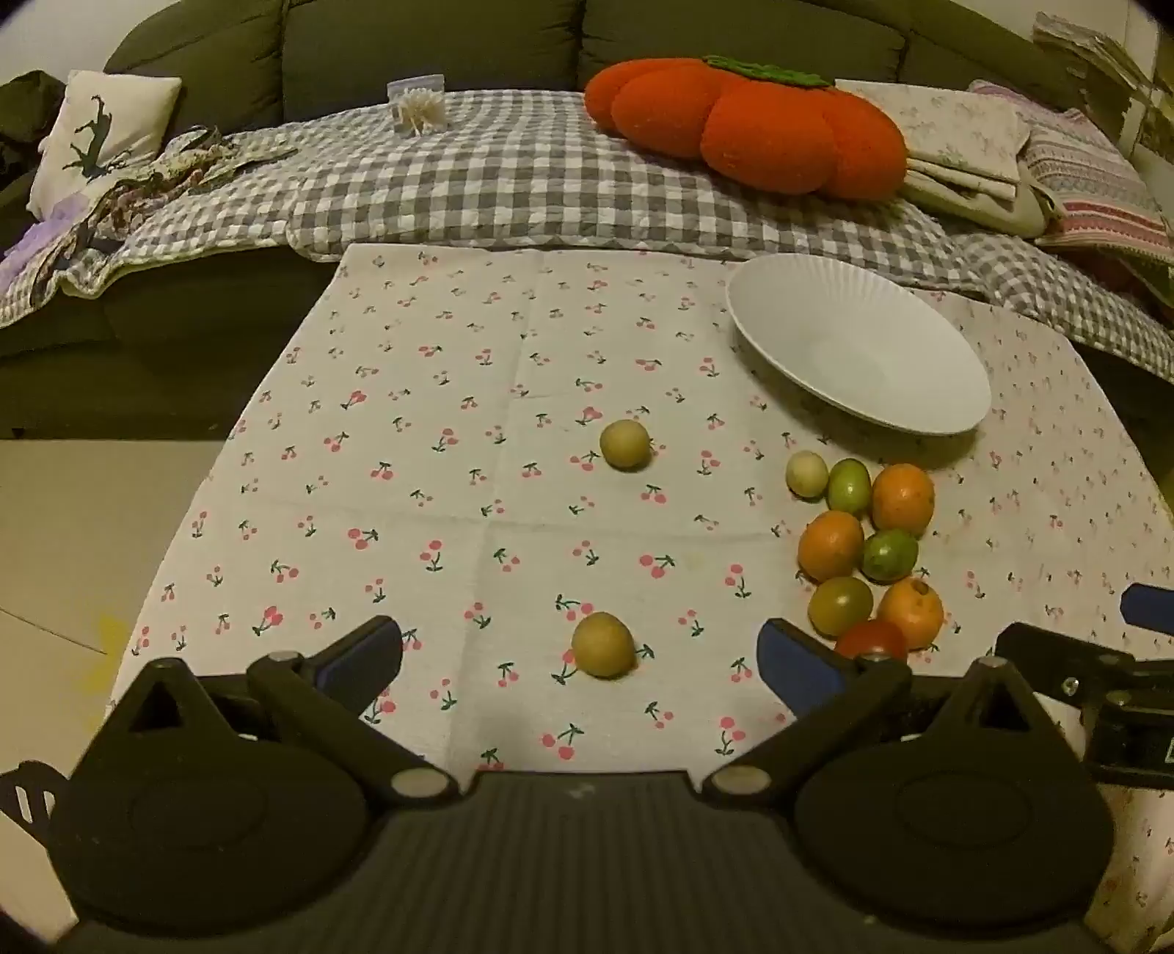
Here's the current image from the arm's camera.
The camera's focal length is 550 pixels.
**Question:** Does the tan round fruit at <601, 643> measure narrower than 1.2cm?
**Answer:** no

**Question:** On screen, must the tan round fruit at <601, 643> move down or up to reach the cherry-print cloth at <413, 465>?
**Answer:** up

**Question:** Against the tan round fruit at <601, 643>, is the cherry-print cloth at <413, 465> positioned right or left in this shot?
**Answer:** left

